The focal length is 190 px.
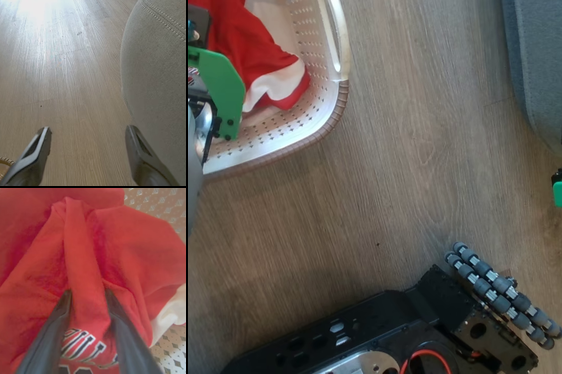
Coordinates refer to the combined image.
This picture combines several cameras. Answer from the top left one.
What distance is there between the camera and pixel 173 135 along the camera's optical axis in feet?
0.741

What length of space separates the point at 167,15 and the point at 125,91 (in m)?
0.191

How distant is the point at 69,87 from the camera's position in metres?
0.712

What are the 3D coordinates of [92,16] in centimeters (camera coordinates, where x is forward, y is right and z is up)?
(116.6, -0.3, 46.8)

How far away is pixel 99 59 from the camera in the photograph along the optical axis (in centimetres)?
81.5

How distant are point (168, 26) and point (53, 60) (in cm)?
69.4

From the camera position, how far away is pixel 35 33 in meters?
1.126

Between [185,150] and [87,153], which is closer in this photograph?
[185,150]

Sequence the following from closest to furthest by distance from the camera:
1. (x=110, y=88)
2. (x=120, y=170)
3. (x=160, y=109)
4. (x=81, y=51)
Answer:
1. (x=160, y=109)
2. (x=120, y=170)
3. (x=110, y=88)
4. (x=81, y=51)

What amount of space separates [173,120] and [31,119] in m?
0.507

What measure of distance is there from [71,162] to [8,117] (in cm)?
30.3

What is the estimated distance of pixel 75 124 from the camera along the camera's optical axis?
1.885 feet

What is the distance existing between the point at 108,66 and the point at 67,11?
2.437ft

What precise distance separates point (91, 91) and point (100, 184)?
331 millimetres

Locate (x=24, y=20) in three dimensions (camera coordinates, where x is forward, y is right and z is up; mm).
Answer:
(1319, -487, 510)

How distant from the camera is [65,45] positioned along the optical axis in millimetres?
959

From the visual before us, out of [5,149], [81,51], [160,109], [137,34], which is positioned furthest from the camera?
[81,51]

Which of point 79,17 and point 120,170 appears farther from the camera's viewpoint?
point 79,17

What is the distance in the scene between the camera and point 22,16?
1387 mm

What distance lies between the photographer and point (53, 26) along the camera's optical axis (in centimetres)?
115.7

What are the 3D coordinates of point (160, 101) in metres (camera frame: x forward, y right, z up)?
(0.246, 0.088, -0.012)

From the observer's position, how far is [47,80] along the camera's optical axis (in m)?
0.768

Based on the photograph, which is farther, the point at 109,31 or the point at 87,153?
the point at 109,31
